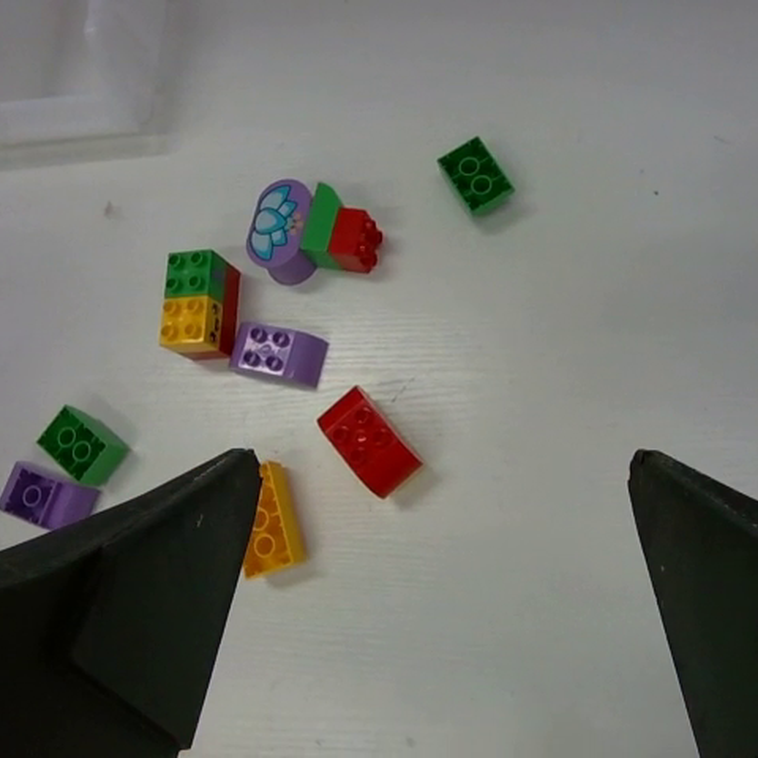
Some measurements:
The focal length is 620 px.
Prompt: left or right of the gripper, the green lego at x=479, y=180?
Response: Right

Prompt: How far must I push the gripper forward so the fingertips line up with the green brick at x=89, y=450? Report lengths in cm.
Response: 14.2 centimeters

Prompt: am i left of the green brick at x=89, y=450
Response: No

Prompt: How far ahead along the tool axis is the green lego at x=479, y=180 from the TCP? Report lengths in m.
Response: 0.273 meters

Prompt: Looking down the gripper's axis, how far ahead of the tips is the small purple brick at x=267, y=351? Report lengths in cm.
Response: 18.8 centimeters

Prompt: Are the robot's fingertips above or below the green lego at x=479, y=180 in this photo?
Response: Below

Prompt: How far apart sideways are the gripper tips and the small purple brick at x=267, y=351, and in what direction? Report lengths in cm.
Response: Left 11.0 centimeters

